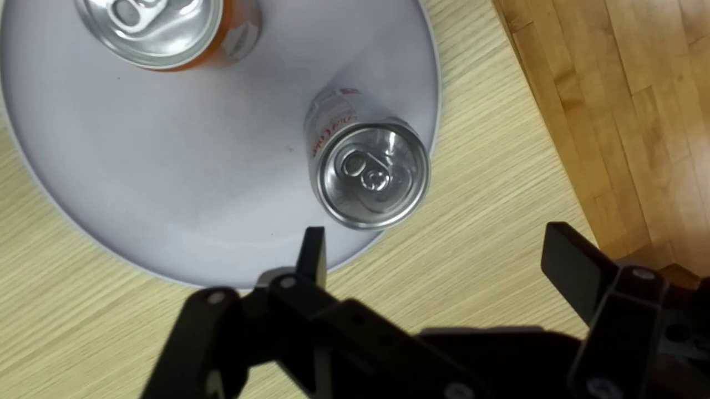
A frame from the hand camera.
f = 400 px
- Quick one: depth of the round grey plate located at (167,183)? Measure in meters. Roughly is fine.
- 0.28 m
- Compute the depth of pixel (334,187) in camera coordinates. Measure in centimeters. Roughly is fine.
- 18 cm
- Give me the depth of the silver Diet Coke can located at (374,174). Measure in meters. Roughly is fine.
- 0.18 m
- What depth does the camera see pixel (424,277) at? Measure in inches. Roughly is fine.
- 13 in
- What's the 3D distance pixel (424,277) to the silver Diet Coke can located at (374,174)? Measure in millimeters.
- 175 mm
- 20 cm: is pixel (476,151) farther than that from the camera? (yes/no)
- yes
